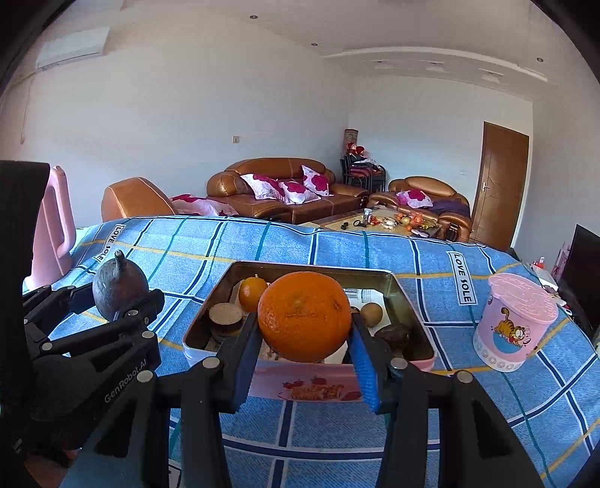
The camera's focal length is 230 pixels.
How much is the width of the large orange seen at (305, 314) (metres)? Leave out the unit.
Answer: 0.043
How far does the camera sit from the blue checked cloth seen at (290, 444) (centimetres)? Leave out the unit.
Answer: 12.3
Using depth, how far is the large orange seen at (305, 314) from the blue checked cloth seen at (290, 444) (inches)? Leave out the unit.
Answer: 4.4
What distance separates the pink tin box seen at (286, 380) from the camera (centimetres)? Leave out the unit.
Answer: 14.9
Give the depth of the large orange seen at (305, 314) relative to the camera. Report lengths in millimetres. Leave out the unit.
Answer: 97
